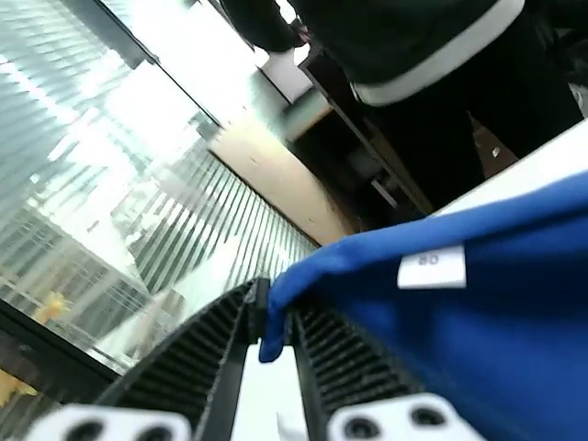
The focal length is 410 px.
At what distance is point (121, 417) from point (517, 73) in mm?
1073

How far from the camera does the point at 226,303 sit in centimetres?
11.6

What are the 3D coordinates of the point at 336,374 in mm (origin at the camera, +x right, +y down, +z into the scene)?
(9, 33, 88)

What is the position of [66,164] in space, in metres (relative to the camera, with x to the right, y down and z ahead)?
(-0.555, -0.136, 1.022)

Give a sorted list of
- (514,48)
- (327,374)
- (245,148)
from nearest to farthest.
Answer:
(327,374)
(514,48)
(245,148)

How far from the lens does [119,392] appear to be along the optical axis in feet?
0.26

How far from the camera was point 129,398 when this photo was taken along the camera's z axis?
0.263 feet

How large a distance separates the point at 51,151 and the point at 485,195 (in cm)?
96.7

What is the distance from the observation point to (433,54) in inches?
33.94

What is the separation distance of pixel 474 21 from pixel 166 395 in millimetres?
927

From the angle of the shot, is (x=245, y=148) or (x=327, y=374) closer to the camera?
(x=327, y=374)

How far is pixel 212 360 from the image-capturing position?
0.307 feet

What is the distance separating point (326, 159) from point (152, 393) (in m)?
2.29

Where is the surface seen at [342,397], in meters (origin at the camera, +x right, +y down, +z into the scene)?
(0.010, 0.035, 0.082)

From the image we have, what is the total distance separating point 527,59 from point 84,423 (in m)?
1.09

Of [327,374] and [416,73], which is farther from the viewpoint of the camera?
[416,73]

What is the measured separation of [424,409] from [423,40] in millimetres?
889

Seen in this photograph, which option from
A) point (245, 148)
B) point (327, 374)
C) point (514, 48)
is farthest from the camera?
point (245, 148)

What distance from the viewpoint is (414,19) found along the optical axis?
2.619 feet

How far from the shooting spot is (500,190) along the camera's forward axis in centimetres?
56.9

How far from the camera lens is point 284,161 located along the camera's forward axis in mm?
1905

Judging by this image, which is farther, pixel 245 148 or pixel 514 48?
pixel 245 148

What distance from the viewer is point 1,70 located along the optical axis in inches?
41.41
